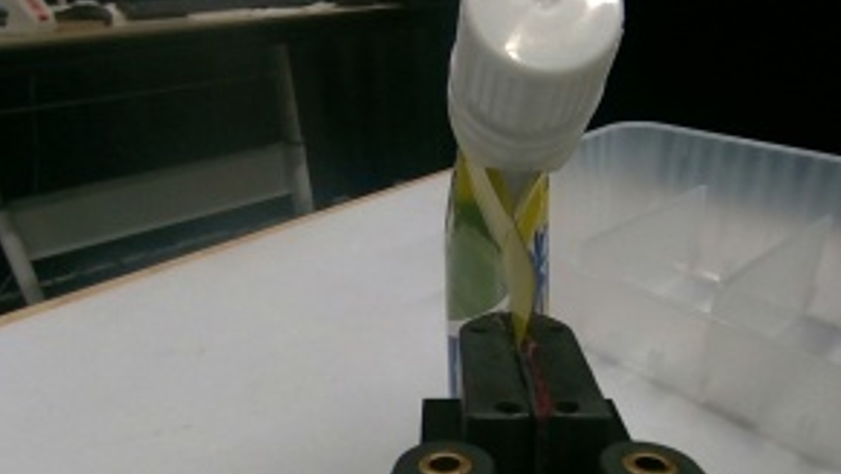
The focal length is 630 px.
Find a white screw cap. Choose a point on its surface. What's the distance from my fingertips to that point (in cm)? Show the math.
Where the fingertips would meet: at (501, 371), depth ~ 11.4 cm
White screw cap: at (538, 30), depth ~ 8.0 cm
Forward = object depth - fingertip depth = 8.0 - 11.4 = -3.4 cm
Right of the fingertips ~ 0.2 cm
Down from the fingertips ~ -4.6 cm
Distance = sqrt(forward**2 + right**2 + down**2) = sqrt((-3.4)**2 + 0.2**2 + (-4.6)**2) = 5.7 cm
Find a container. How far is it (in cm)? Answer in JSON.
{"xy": [787, 278], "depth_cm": 34.9}
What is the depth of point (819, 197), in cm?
35.3
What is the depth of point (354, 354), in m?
0.358
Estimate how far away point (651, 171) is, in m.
0.419
